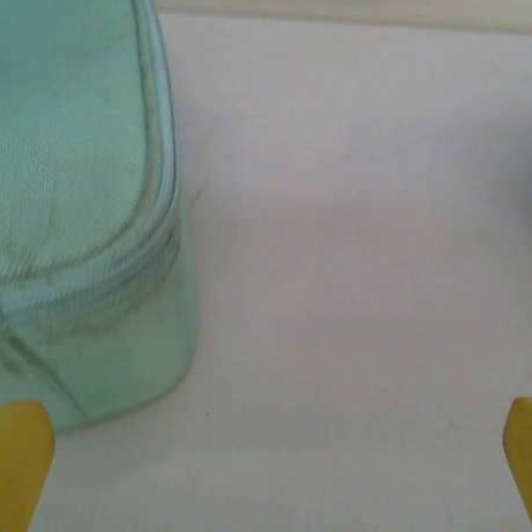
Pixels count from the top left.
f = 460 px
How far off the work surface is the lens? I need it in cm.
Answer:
roughly 18.8 cm
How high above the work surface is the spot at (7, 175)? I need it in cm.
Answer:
roughly 9.1 cm
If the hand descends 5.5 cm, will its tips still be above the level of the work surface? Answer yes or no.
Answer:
yes
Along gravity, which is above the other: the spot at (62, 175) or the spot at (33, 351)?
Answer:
the spot at (62, 175)
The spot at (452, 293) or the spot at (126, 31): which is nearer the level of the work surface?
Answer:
the spot at (452, 293)
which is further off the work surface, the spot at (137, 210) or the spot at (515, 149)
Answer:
the spot at (137, 210)
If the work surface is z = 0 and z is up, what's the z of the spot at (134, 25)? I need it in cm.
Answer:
roughly 8.9 cm
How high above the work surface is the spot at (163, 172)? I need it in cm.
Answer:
roughly 8.9 cm
